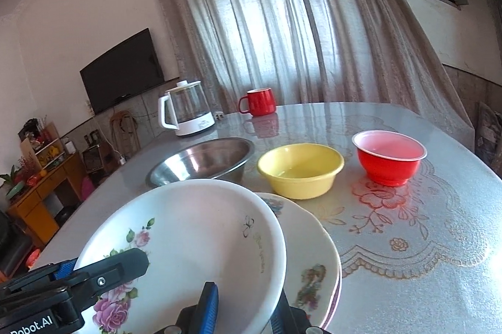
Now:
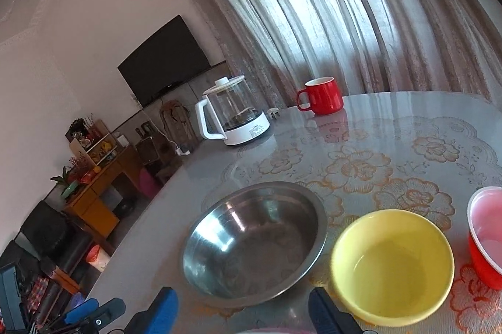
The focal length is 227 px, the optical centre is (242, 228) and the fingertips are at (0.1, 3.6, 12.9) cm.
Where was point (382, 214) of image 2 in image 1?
[295, 146]
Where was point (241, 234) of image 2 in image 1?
[194, 171]
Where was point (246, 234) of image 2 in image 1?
[197, 172]
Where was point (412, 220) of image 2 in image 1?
[316, 149]
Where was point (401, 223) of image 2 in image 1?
[309, 152]
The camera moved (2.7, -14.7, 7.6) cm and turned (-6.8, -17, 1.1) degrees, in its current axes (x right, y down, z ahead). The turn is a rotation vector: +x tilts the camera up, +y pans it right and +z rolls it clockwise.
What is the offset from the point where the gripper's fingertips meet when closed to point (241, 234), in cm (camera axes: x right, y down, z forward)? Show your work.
Same point in image 1: (194, 171)
Lens distortion: small
With the camera's turn undone = (194, 171) rotated by (6.8, 17, -1.1) degrees = (260, 143)
Parallax in y = 143 - 234 = -91 px
Pixels from centre = 143 - 228 = -85 px
Depth = (focal length * move down - pixels from centre * move ahead) / parallax = (227 * (-14.7) - (-85) * 7.6) / (-91) = (-3336.9 - (-646)) / (-91) = -2690.9 / (-91) = 29.6 cm
Right of the camera = (x - centre x) * depth / focal length = (241 - 242) * 29.6 / 227 = -0.1 cm
Down from the camera = (y - centre y) * depth / focal length = (234 - 228) * 29.6 / 227 = 0.8 cm
From the fingertips = (right, down, depth) - fingertips = (-0.1, 0.8, 29.6) - (0.1, 3.6, 12.9) = (-0.2, -2.8, 16.7) cm
Would closing now pinch that exact spot? no
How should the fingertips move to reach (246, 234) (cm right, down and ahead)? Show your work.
Same point in image 1: (197, 172)
Lens distortion: small
With the camera's turn undone = (197, 172) rotated by (6.8, 17, -1.1) degrees = (263, 144)
Parallax in y = 144 - 234 = -90 px
Pixels from centre = 144 - 228 = -84 px
Depth = (focal length * move down - pixels from centre * move ahead) / parallax = (227 * (-14.7) - (-84) * 7.6) / (-90) = (-3336.9 - (-638.4)) / (-90) = -2698.5 / (-90) = 30.0 cm
Right of the camera = (x - centre x) * depth / focal length = (246 - 242) * 30.0 / 227 = 0.5 cm
Down from the camera = (y - centre y) * depth / focal length = (234 - 228) * 30.0 / 227 = 0.8 cm
From the fingertips = (right, down, depth) - fingertips = (0.5, 0.8, 30.0) - (0.1, 3.6, 12.9) = (0.4, -2.8, 17.1) cm
Would closing now pinch that exact spot? no
